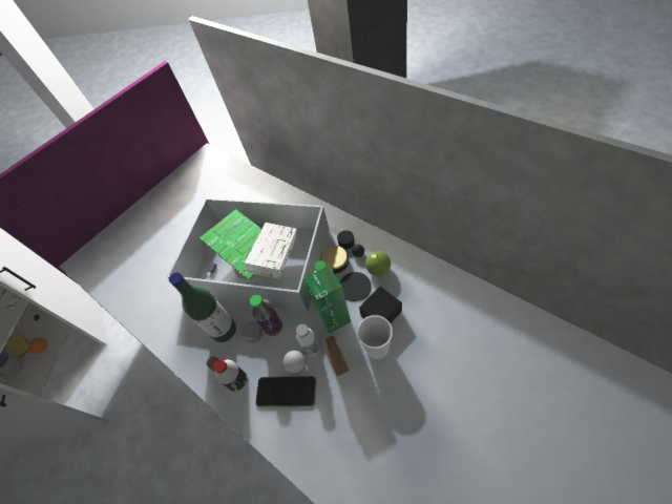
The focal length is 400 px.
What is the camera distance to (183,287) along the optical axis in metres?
0.919

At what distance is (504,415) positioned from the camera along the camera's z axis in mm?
926

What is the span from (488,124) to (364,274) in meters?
0.523

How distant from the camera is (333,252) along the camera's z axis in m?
1.209

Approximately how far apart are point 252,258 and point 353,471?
58.6cm

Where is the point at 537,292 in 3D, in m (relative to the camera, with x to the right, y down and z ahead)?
(0.652, 0.131, 1.285)

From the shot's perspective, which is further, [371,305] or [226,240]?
[226,240]

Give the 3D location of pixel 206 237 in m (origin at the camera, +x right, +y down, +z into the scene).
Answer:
(-0.395, -0.043, 1.207)

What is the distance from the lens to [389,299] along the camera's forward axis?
3.506ft

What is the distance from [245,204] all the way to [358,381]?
0.650 m

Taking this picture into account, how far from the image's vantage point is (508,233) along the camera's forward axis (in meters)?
1.167

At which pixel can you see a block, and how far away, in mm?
[335, 356], 1040 mm

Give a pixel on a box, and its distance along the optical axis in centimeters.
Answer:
(271, 250), 112.6 centimeters

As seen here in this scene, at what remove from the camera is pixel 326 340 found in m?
1.068

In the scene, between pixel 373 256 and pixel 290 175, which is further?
pixel 290 175

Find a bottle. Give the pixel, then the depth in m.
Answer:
(204, 309), 0.981 m

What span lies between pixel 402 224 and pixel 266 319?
68.4 centimetres

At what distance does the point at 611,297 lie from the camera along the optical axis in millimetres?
1099

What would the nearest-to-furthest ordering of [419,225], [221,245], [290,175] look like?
[221,245] < [419,225] < [290,175]

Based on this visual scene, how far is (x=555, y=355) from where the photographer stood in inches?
38.79
